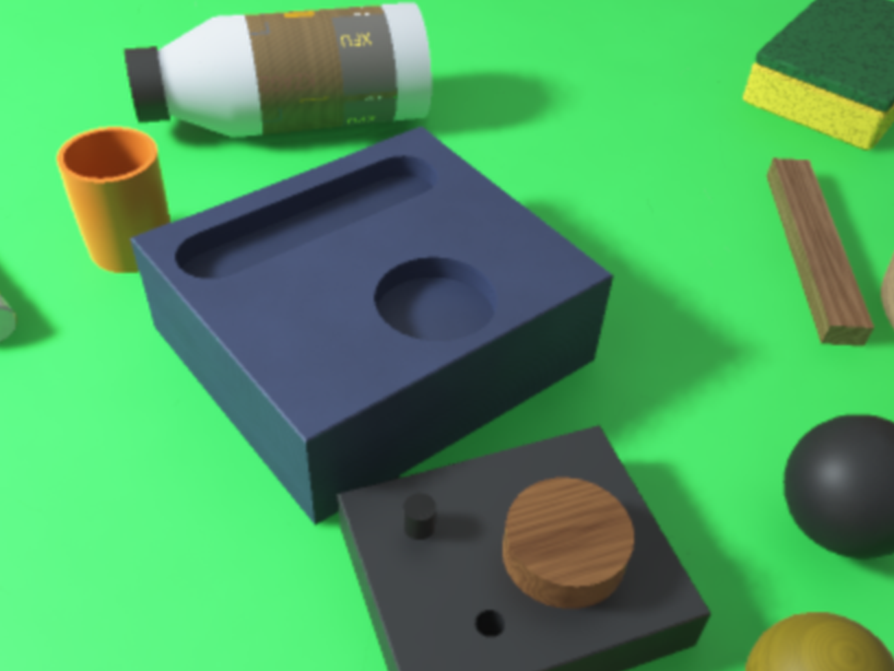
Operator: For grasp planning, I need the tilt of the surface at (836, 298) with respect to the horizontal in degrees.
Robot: 1
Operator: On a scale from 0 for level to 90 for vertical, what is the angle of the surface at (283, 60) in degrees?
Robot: 48
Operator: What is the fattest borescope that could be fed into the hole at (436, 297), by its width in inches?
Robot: 1.5
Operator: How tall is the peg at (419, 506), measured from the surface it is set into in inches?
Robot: 0.4
